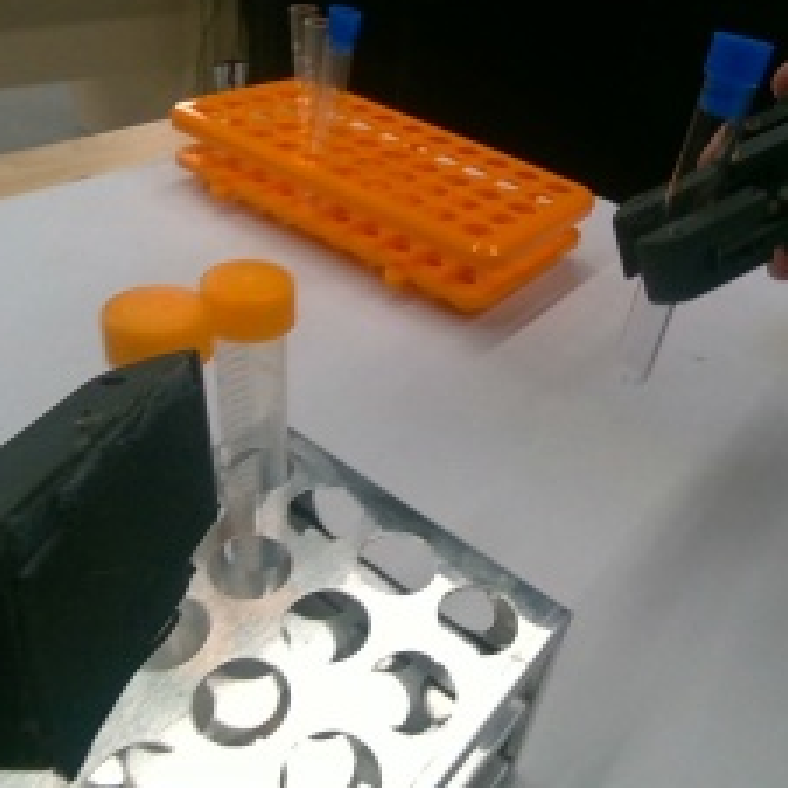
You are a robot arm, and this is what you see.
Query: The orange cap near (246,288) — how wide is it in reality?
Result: 19 millimeters
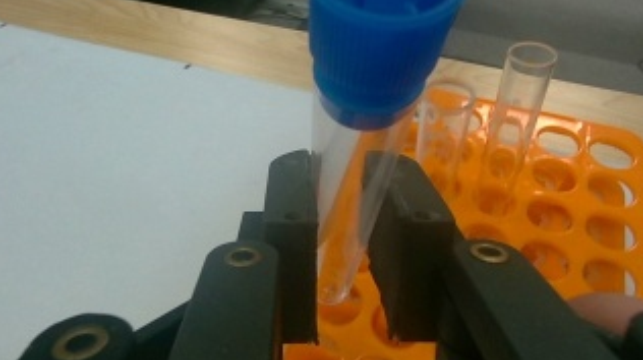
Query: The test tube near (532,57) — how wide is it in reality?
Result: 16 millimeters
